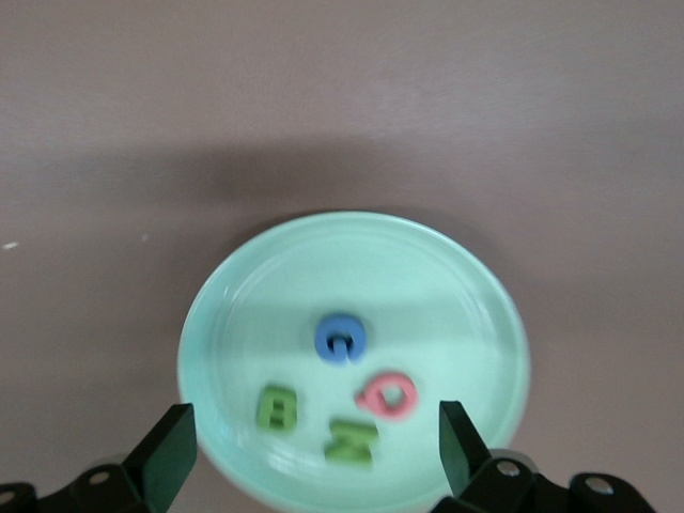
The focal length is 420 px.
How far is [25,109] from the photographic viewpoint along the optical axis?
225 mm

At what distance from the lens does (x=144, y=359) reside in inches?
10.39

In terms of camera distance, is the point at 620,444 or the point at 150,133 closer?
the point at 150,133

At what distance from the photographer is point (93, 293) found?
25.2 cm

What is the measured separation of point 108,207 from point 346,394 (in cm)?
18.3

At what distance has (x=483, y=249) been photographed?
24.1 cm

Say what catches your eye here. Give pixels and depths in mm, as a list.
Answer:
- pink letter (387, 395): 263 mm
- round blue letter (341, 339): 250 mm
- light green plate (449, 290): 241 mm

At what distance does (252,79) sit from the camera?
0.219m

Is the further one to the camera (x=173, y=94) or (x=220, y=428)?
(x=220, y=428)

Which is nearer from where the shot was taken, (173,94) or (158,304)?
(173,94)

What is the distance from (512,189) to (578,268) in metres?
0.064

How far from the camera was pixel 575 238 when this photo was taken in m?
0.238

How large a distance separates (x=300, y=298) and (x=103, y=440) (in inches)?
6.90

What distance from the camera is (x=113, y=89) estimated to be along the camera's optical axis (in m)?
0.221

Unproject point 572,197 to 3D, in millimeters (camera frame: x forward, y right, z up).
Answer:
(232, 128, 34)

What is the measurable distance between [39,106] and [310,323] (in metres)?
0.193

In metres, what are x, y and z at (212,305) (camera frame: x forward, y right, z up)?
(0.235, -0.075, -0.027)

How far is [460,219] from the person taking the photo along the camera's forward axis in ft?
0.774
